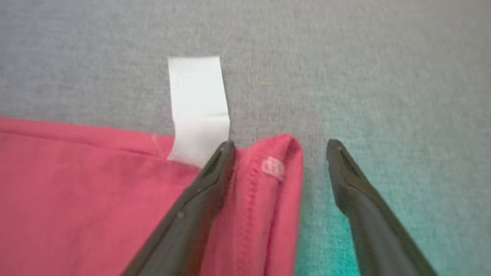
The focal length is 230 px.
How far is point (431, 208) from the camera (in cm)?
10.5
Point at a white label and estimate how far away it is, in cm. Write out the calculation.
Pixel: (198, 101)
Endpoints: (171, 112), (228, 111)
Span in pixels = √((228 − 171)² + (112 − 111)²) = 57 px
Real span ≈ 2.7 cm
Depth = focal length × real span ÷ span in pixels = 230 × 2.7 ÷ 57 = 10.9 cm
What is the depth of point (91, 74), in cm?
11.1
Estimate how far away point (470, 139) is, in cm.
12.4
